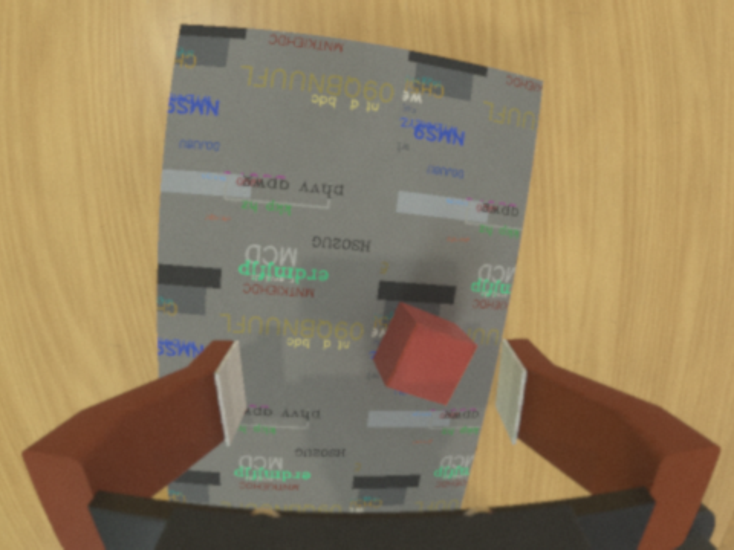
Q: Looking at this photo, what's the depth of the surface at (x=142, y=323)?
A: 8.5in or so.
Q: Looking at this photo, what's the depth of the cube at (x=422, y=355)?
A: 7.5in or so.
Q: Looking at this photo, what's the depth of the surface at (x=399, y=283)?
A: 8.3in or so.
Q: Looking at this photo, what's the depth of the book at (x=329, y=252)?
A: 8.0in or so.
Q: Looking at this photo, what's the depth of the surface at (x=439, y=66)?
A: 7.5in or so.
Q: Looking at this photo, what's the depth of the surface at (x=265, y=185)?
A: 7.5in or so.
